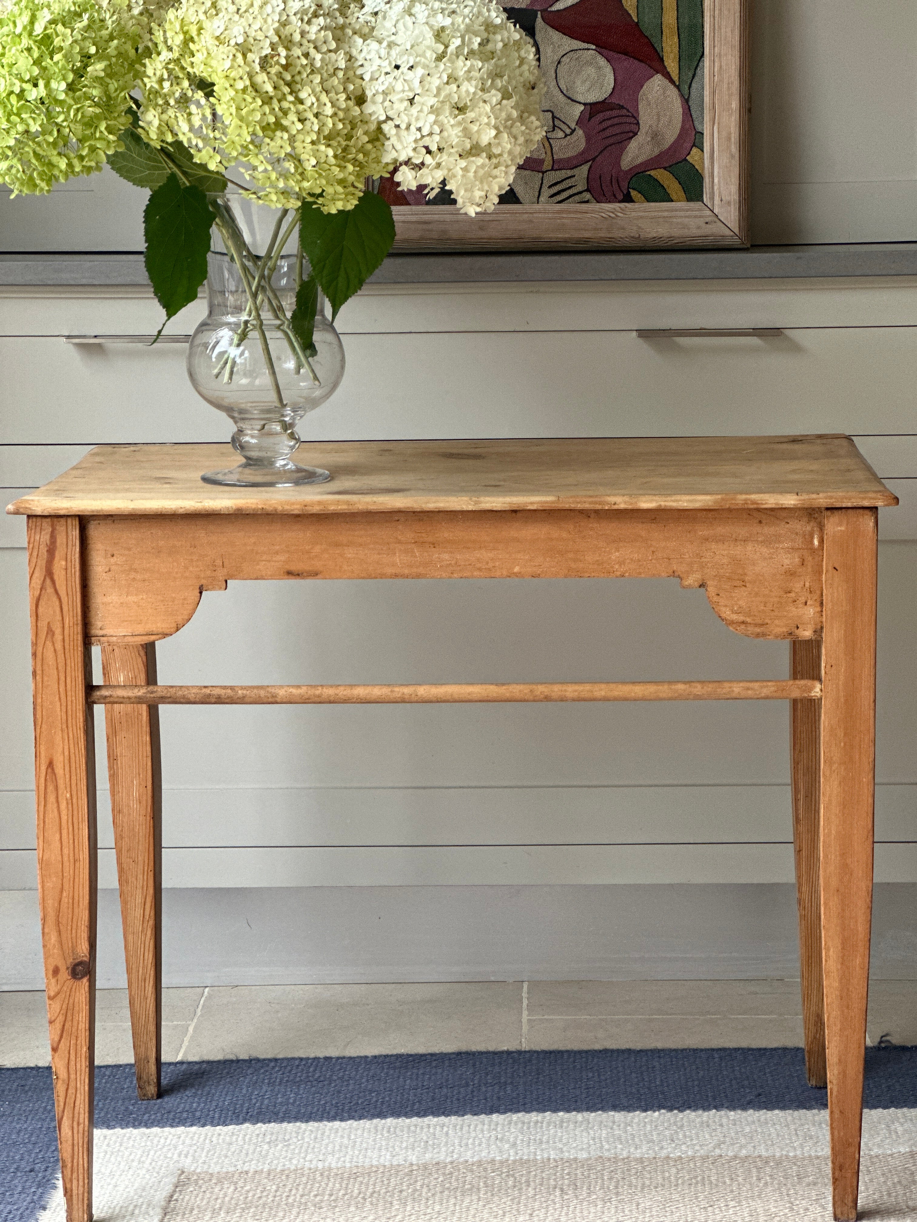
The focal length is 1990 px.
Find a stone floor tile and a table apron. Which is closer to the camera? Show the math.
Stone floor tile: pixel (356, 1020), depth ~ 253.4 cm
Table apron: pixel (455, 545), depth ~ 194.4 cm
Depths: 194.4 < 253.4
Closer: table apron
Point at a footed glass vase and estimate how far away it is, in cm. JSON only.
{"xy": [263, 345], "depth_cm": 200.6}
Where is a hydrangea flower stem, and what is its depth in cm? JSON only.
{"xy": [251, 297], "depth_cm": 199.8}
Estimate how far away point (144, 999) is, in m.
2.336
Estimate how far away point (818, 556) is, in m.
1.930
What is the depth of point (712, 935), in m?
2.636
